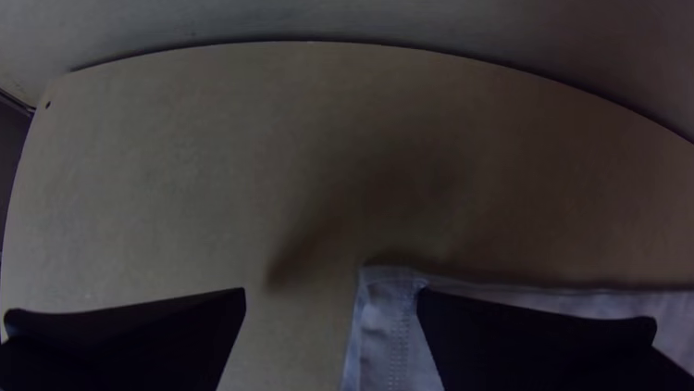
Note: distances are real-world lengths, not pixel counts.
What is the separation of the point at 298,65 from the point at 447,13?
8.2 cm

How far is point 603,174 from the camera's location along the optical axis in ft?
0.434

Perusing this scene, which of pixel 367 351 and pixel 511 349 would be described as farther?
pixel 367 351

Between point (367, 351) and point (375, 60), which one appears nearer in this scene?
point (367, 351)

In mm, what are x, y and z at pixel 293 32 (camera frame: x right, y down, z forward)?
(-31, -99, 175)

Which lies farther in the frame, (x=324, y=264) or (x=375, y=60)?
(x=375, y=60)

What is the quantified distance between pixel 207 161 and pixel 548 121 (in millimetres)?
170

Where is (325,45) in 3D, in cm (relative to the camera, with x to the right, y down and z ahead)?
(-1.0, -7.7, 15.2)

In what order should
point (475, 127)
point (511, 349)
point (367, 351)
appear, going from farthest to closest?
point (475, 127), point (367, 351), point (511, 349)

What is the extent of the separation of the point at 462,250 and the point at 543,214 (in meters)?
0.047

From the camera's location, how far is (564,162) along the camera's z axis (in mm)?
135

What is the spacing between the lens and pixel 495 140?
13.6 centimetres

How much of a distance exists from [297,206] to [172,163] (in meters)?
0.069

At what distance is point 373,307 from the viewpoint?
0.121 meters

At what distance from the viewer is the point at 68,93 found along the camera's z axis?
0.169m

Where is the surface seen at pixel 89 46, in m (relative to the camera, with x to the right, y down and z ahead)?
(-0.207, -0.127, 0.176)

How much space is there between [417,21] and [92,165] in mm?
205

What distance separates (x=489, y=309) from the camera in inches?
2.77

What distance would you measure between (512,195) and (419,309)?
0.219 ft

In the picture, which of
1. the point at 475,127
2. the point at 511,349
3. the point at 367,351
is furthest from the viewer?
the point at 475,127

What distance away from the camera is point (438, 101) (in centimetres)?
14.1

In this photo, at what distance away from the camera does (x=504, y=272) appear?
0.400 ft

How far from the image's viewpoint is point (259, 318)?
122 millimetres
